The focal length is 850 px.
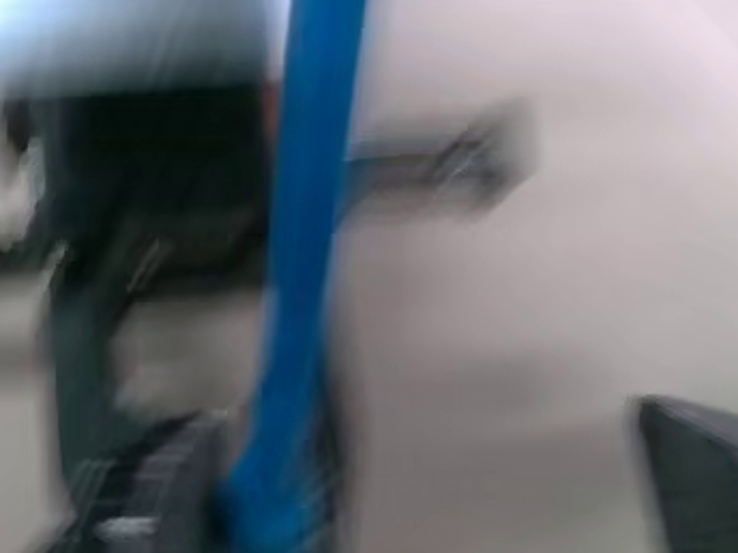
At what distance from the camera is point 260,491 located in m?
0.09

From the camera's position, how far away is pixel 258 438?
0.09 metres

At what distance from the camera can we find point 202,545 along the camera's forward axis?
0.274 ft

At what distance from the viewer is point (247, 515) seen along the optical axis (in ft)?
0.30

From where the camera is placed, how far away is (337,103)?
0.07 metres

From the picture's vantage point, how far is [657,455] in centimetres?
9.8

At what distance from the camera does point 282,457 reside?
3.52 inches

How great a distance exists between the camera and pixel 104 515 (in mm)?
72

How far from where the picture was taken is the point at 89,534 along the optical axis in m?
0.07
